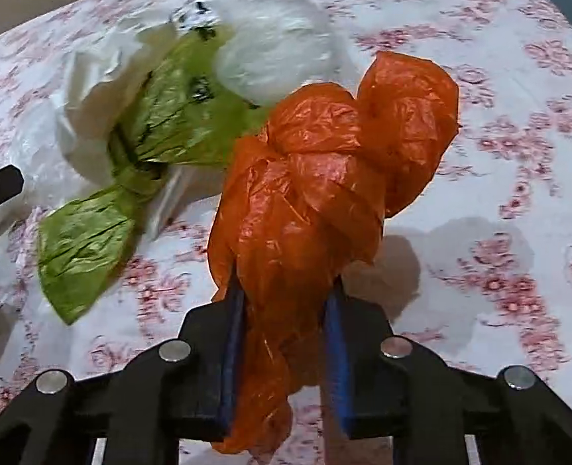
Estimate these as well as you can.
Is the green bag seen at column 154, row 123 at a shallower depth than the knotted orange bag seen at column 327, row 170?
no
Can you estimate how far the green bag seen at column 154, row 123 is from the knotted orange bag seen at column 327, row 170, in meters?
about 0.112 m
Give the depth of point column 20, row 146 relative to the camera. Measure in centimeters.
about 26.6 cm
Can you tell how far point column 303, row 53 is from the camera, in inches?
about 7.8 in
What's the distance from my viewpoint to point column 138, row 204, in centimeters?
about 18.8 cm
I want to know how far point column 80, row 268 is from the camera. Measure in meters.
about 0.183 m
